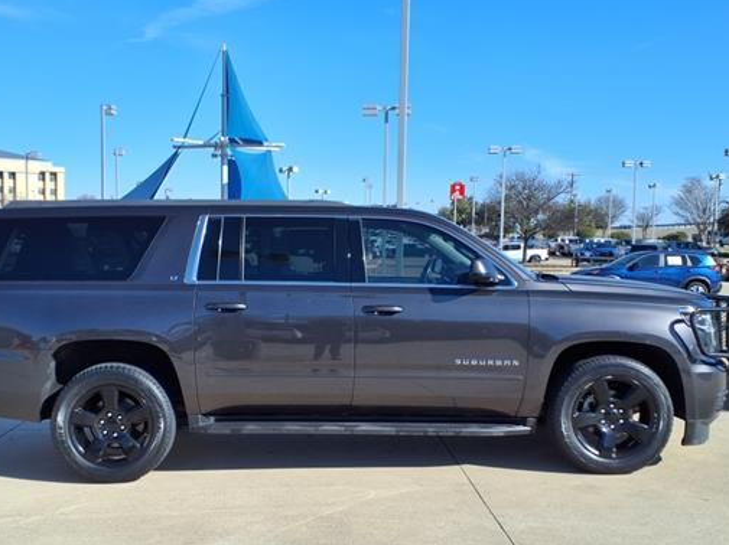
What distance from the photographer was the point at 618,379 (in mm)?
4939

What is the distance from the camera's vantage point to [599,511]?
4.36m

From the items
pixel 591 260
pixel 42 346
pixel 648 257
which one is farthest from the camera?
pixel 591 260

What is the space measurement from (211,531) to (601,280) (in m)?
3.37

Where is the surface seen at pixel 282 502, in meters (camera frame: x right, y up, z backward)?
(-0.52, -1.45, -4.44)

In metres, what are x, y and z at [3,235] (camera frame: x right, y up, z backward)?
(-2.53, 0.26, -4.91)

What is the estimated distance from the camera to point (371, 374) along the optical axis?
478 centimetres

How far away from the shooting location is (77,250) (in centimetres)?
490

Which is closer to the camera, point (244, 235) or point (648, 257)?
point (244, 235)

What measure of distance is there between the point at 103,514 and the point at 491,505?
94.3 inches

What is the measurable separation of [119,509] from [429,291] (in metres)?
2.44

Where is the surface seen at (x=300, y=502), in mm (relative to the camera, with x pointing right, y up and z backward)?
(-400, -1451, -4444)

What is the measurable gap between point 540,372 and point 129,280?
2856mm

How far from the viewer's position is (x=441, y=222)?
5.06 m

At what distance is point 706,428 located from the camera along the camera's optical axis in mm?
5017

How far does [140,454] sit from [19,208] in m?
1.95

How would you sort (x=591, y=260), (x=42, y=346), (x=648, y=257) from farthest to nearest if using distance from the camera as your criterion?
1. (x=591, y=260)
2. (x=648, y=257)
3. (x=42, y=346)

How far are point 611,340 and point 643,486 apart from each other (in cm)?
98

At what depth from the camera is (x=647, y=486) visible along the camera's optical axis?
4812 mm

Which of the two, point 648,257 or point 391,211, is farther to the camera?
point 648,257

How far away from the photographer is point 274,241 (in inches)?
195

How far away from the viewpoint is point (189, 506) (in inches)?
172

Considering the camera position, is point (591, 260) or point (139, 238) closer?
point (139, 238)
